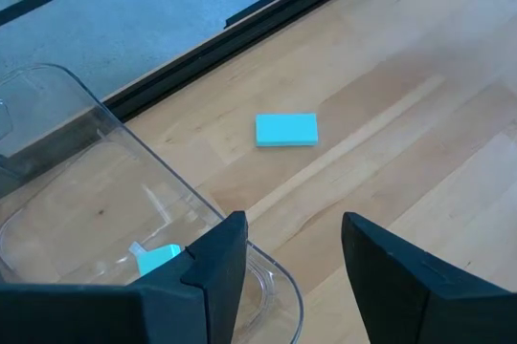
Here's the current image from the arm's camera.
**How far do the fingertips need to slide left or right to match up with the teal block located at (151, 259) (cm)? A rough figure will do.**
left: 11 cm

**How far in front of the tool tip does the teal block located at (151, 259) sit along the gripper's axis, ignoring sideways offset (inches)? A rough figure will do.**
approx. 5 in

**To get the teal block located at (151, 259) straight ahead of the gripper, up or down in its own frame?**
down

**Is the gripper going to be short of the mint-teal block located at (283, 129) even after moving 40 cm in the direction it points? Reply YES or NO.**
NO

